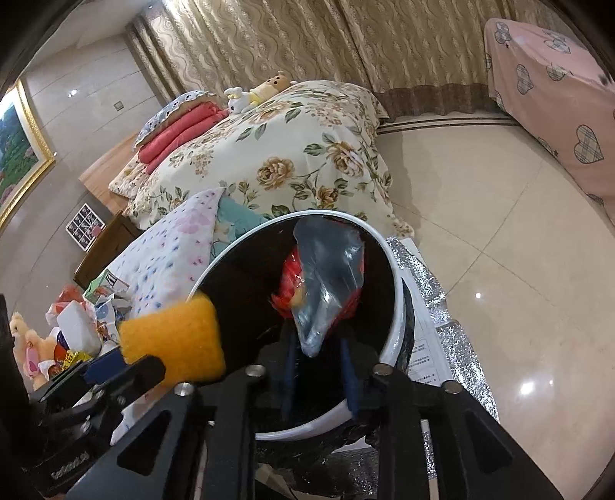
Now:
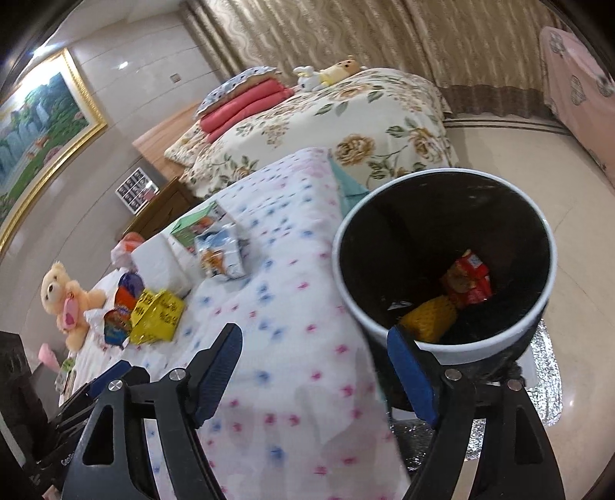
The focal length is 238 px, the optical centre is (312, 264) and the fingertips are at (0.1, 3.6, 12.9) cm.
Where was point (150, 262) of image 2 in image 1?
[69, 326]
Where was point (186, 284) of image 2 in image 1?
[95, 345]
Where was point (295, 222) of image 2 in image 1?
[157, 290]
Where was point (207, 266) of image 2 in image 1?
[98, 334]
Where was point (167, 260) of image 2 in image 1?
[80, 324]
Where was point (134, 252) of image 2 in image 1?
[59, 316]
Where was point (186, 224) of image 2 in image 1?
[92, 290]
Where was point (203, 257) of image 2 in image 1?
[95, 327]
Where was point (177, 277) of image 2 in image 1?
[87, 339]
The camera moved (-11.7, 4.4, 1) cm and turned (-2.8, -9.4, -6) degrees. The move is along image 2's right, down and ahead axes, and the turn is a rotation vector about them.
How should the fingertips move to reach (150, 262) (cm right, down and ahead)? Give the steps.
Same point in image 1: (69, 326)
Lens distortion: too large to triangulate
Estimated depth: about 22.8 cm
Right of the camera: about -18.7 cm
Down from the camera: about -0.2 cm
From the fingertips = (right, down, depth) - fingertips = (-18.7, -0.2, 22.8) - (0.1, 3.6, 12.9) = (-18.8, -3.8, 9.9) cm
Between the fingers? no
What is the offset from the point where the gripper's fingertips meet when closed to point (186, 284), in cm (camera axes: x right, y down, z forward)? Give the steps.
Same point in image 1: (95, 345)
Lens distortion: too large to triangulate
Estimated depth: about 24.2 cm
Right of the camera: about -14.3 cm
Down from the camera: about 2.3 cm
From the fingertips = (right, down, depth) - fingertips = (-14.3, 2.3, 24.2) - (0.1, 3.6, 12.9) = (-14.4, -1.3, 11.3) cm
Between the fingers? no
